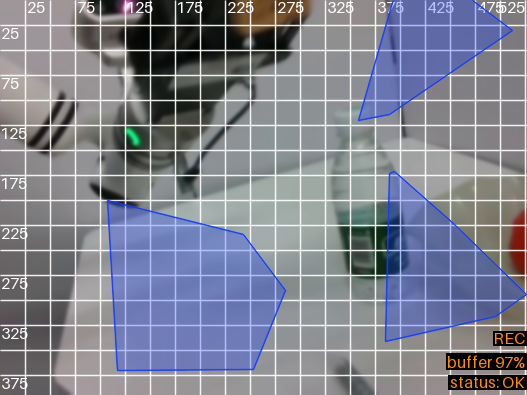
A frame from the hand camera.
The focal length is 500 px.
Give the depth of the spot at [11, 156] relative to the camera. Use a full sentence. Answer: The camera is separated from the spot at [11, 156] by 79.3 centimeters.
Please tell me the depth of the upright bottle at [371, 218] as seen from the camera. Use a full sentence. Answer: The upright bottle at [371, 218] is at a depth of 42.8 centimeters.
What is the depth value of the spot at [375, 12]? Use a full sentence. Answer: The image puts the spot at [375, 12] at a depth of 85.0 centimeters.
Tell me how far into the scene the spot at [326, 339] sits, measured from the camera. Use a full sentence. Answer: The distance from the camera to the spot at [326, 339] comes out to 42.8 centimeters.
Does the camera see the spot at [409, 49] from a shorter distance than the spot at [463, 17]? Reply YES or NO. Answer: NO.
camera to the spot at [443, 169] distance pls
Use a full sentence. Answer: The camera sees the spot at [443, 169] at a depth of 73.3 centimeters.
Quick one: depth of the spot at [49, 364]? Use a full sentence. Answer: The distance from the camera to the spot at [49, 364] comes out to 91.3 centimeters.
